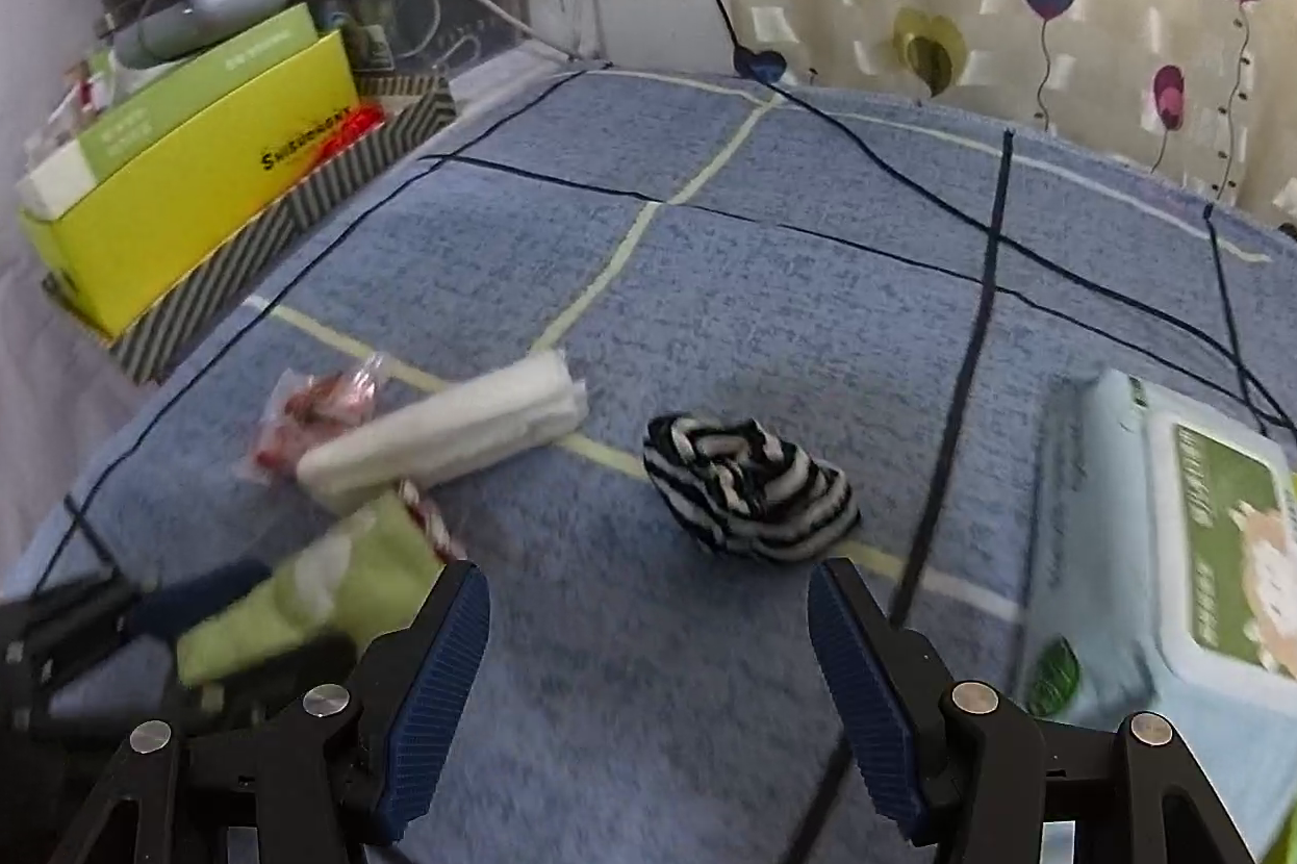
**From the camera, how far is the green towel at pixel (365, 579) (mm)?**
That's 168 millimeters.

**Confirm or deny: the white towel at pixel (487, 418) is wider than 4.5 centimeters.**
No

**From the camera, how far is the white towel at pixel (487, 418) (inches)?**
Close to 8.3 inches.

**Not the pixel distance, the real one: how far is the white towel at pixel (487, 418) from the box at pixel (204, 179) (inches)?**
Around 13.0 inches, point to point.

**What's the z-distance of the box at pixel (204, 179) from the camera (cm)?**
Somewhere near 34.7 centimeters.

